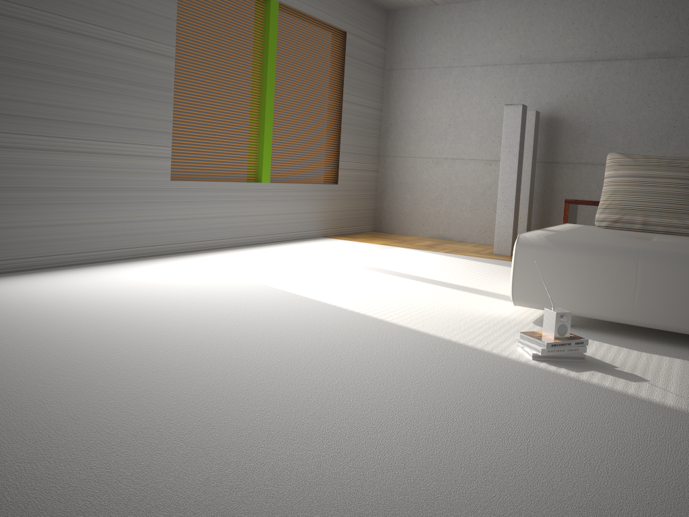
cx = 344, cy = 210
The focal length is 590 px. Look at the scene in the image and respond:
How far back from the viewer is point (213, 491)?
1.52 meters

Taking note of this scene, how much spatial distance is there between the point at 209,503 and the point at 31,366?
1.26 meters

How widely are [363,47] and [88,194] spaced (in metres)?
4.48

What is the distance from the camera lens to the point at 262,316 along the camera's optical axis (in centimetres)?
334

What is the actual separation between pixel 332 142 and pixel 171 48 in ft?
10.1

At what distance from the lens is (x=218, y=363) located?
250 cm

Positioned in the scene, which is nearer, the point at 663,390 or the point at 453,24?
the point at 663,390

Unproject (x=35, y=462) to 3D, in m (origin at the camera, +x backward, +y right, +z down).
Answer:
(-1.62, -0.84, 0.68)

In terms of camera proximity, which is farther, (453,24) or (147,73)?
(453,24)

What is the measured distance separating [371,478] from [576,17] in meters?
6.83

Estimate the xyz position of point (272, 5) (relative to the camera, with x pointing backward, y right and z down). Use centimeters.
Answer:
(-625, -76, -216)

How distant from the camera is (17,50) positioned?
403 centimetres

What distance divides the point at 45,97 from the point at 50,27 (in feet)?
1.62

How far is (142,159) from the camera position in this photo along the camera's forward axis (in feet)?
16.4

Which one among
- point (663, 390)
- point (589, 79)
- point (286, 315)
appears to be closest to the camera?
point (663, 390)

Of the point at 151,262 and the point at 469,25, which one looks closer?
the point at 151,262

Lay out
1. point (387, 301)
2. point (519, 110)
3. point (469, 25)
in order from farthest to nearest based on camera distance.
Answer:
point (469, 25)
point (519, 110)
point (387, 301)

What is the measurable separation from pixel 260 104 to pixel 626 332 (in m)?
4.25

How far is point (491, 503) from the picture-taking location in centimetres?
155

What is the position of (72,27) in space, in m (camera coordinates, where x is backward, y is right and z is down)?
(-4.36, -1.99, -1.34)

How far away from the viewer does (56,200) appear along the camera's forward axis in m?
4.37

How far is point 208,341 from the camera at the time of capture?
2.80 m

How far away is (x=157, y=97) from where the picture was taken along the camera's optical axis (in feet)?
16.6
